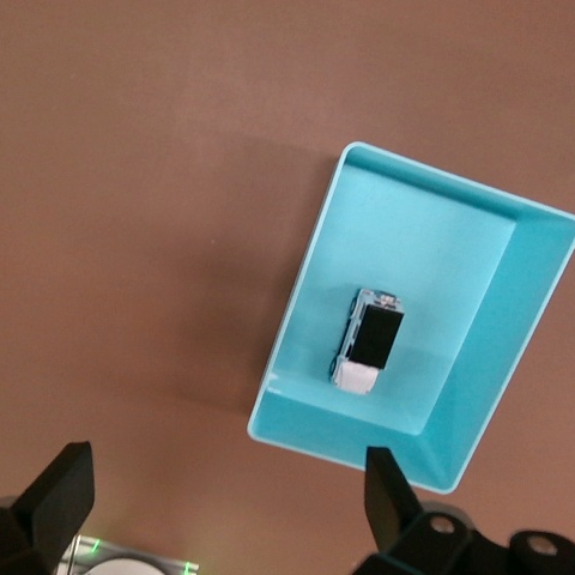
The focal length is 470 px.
Prompt: Measure how far the jeep seen at (369,342) is from the gripper's fingertips. A rough figure will do.
Response: 37 centimeters.

